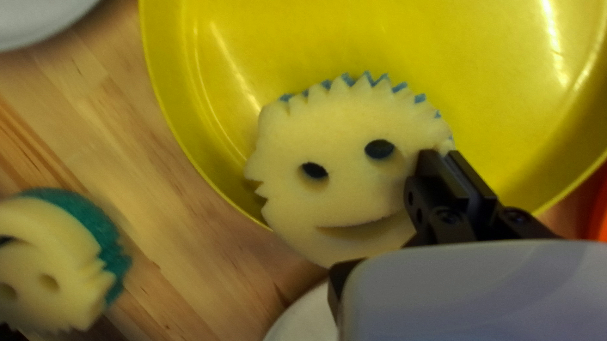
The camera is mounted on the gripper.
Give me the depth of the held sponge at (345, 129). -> The camera is 15.1 centimetres from the held sponge at (345, 129).
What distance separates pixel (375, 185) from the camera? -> Depth: 16.0 centimetres.
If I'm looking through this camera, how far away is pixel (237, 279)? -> Looks like 24.9 centimetres.
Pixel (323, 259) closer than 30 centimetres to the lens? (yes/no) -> yes
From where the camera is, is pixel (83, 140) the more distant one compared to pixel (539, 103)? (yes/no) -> yes
